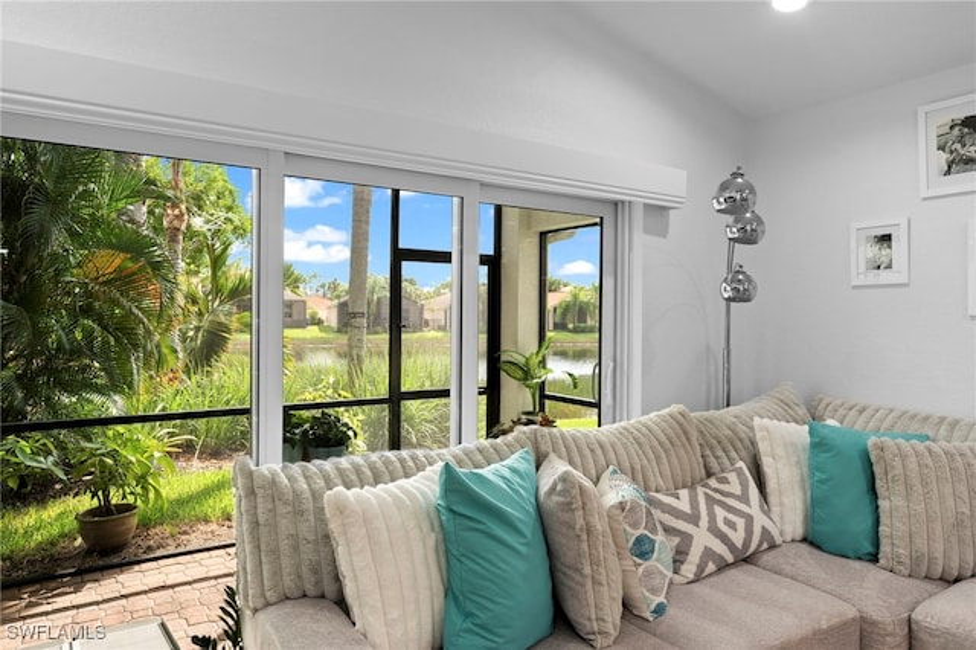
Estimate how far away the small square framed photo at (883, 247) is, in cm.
315.8
